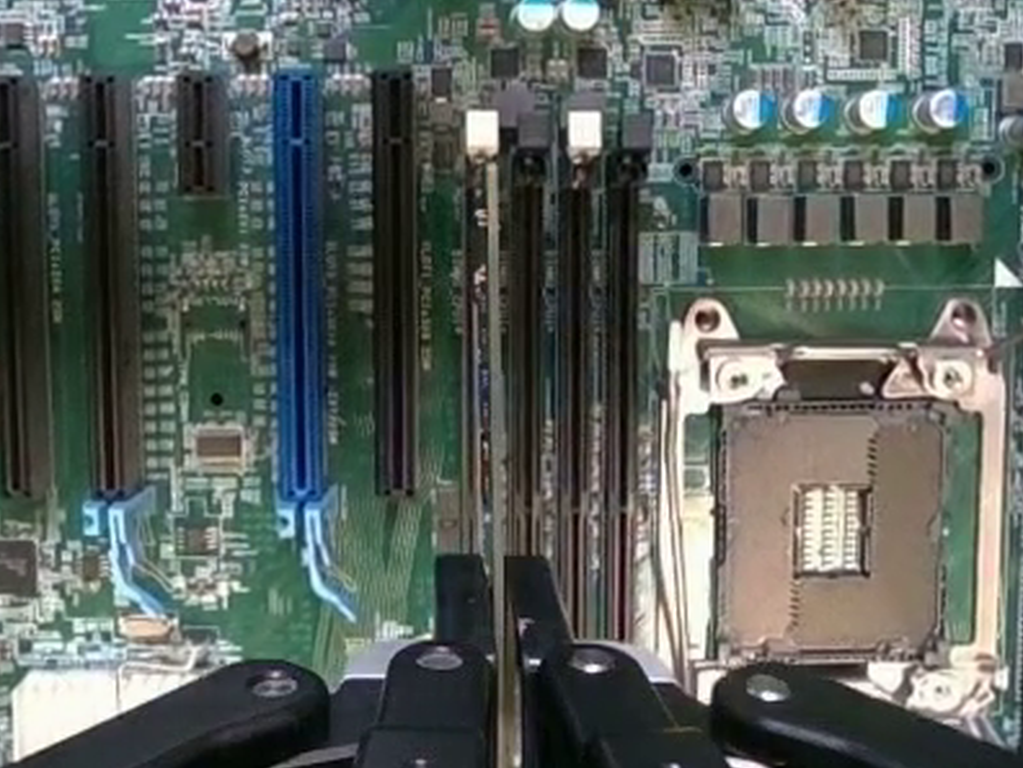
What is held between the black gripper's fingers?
A thin upright board, seen edge-on
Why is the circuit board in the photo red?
It isn't red; it's green.
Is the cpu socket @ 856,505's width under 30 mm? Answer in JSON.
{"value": false}
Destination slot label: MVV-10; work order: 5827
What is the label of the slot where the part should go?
The part should go in the slot labelled MVV-10.
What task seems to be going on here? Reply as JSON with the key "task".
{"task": "inserting a memory module into a slot on a motherboard"}
